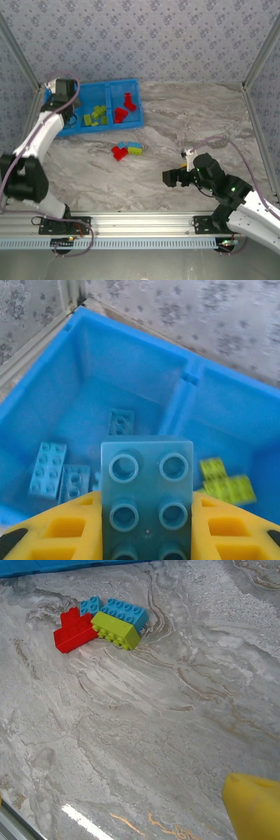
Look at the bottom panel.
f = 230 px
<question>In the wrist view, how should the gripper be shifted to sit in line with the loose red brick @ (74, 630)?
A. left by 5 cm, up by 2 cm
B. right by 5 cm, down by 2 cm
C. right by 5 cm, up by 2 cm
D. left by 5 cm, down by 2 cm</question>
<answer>A. left by 5 cm, up by 2 cm</answer>
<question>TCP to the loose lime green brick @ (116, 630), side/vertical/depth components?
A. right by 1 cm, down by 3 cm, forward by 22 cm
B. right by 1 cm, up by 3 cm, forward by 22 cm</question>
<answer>B. right by 1 cm, up by 3 cm, forward by 22 cm</answer>
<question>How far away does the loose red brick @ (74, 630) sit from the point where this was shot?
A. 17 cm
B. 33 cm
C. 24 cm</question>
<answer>B. 33 cm</answer>
